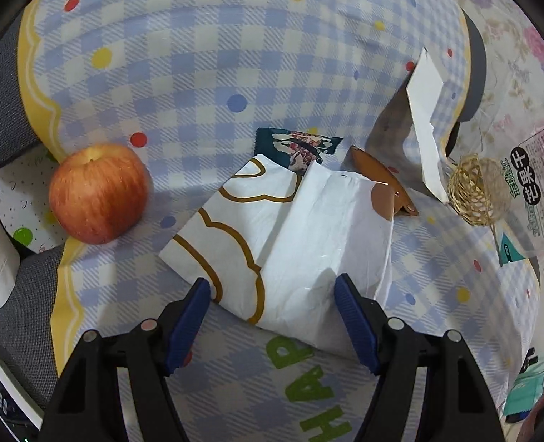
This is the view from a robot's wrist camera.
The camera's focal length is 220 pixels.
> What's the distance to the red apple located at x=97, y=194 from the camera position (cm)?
about 10.4 cm
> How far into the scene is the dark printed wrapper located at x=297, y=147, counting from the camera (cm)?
about 17.6 cm
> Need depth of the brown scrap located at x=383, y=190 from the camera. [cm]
about 14.4 cm
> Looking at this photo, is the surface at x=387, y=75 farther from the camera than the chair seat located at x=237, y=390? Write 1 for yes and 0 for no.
1
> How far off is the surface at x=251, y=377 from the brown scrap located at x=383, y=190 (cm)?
about 14.5 cm
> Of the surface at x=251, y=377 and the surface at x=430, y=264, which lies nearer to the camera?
the surface at x=251, y=377
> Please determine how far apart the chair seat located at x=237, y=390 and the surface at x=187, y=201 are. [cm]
about 14.3 cm
